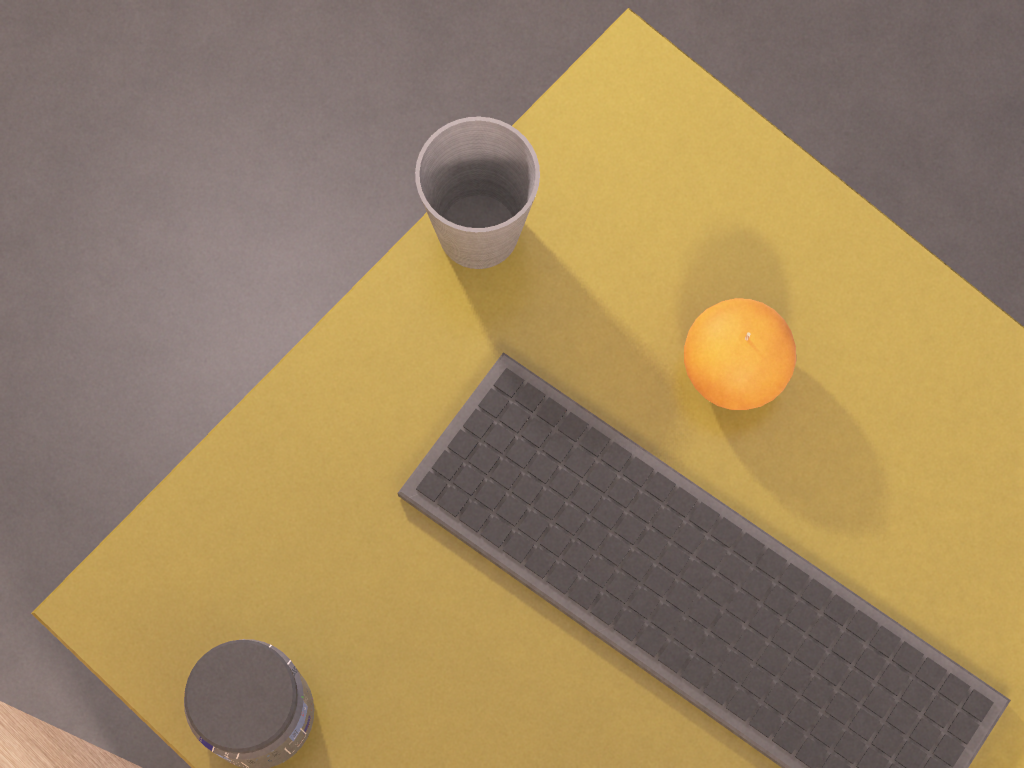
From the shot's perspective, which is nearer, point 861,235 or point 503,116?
point 861,235

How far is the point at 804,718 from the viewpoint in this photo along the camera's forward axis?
4.185ft

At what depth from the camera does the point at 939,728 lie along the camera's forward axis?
1.278 metres

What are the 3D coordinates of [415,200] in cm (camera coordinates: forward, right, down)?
(224.1, -11.7, -22.2)

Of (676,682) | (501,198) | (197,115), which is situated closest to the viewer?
(676,682)

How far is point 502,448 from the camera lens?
1.327m

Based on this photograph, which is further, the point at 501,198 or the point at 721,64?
the point at 721,64

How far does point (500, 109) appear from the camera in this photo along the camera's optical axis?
2277mm

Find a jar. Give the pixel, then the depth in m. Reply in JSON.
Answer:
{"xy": [249, 704], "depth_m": 1.188}

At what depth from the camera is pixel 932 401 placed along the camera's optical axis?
135.9cm

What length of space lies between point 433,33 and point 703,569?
117.4 centimetres

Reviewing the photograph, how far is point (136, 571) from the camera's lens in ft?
4.318

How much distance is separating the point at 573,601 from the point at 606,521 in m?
0.062

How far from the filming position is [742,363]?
4.235 feet

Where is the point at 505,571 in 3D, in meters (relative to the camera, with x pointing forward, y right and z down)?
(1.315, -0.005, 0.133)

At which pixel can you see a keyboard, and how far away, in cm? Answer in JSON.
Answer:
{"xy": [692, 587], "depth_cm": 130.4}

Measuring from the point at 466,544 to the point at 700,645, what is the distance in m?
0.180

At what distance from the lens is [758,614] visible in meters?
1.296

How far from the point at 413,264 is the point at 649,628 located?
0.324 meters
